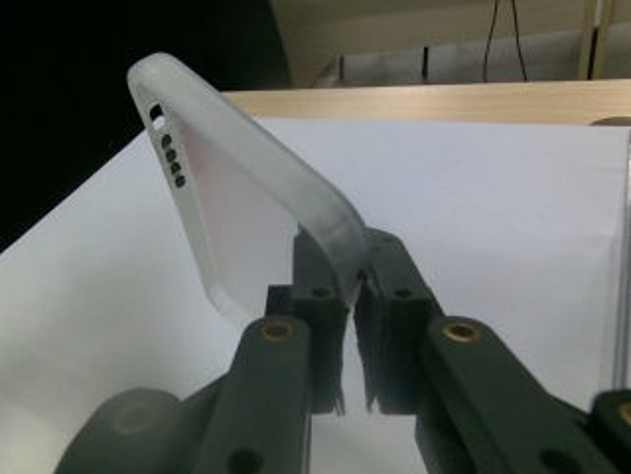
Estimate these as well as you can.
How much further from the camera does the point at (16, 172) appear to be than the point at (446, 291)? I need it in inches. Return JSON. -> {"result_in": 20.2}
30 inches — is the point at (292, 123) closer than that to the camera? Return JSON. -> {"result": true}
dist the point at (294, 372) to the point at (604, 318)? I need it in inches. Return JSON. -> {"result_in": 8.9}
